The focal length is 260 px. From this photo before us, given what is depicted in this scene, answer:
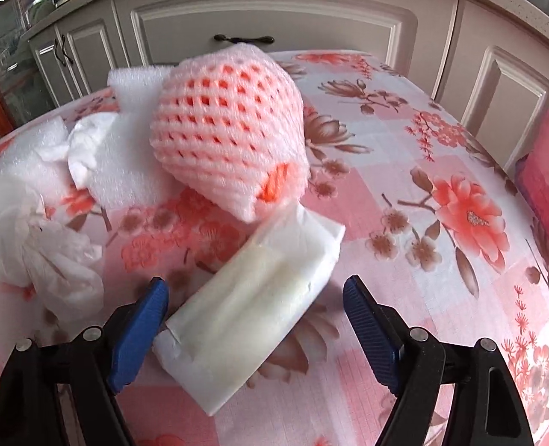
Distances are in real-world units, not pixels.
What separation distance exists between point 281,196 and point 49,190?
176 mm

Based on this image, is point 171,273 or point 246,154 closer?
point 246,154

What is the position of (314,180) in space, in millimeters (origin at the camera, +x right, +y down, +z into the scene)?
(26, -27, 168)

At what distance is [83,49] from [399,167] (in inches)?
37.14

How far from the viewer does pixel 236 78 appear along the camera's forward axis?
103 mm

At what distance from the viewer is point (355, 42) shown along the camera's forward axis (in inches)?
13.53

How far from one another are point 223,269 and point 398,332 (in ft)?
0.23

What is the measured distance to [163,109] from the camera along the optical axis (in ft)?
0.36

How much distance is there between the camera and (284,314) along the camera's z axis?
9.9 centimetres

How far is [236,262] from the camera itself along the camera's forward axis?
105mm

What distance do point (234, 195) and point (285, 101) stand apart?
50 millimetres

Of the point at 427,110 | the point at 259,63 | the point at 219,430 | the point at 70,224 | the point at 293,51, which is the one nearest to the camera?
the point at 219,430

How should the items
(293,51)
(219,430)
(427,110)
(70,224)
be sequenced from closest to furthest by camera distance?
1. (219,430)
2. (70,224)
3. (427,110)
4. (293,51)

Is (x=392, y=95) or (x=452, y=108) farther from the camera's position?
(x=452, y=108)

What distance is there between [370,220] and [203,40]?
515mm

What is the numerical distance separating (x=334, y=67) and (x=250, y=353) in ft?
1.08

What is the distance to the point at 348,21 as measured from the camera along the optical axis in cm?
31.9

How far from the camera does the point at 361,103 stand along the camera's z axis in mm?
233

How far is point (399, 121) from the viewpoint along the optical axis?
21.7cm

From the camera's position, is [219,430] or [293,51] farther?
[293,51]

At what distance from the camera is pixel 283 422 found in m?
0.09

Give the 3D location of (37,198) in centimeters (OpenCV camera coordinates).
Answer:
(-15.8, -1.5, 12.3)

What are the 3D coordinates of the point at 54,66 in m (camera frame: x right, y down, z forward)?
(-0.880, -0.629, 0.639)
